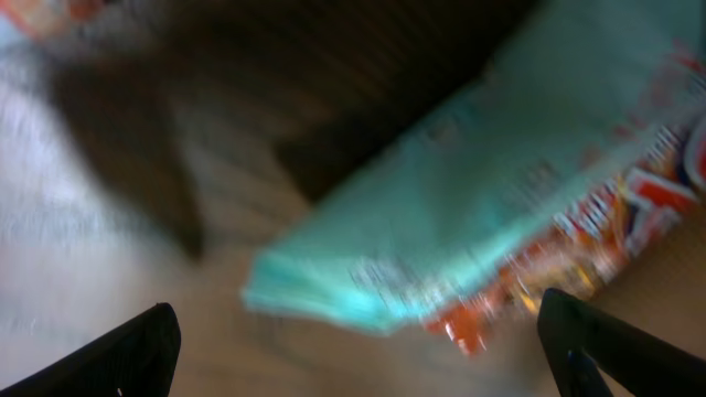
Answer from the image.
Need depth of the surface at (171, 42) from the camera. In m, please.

roughly 0.074 m

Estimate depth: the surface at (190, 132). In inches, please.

roughly 3.4 in

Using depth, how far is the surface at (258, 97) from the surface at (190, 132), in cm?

roughly 1.9 cm

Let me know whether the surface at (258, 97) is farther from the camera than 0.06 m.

yes

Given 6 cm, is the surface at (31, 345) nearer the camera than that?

no

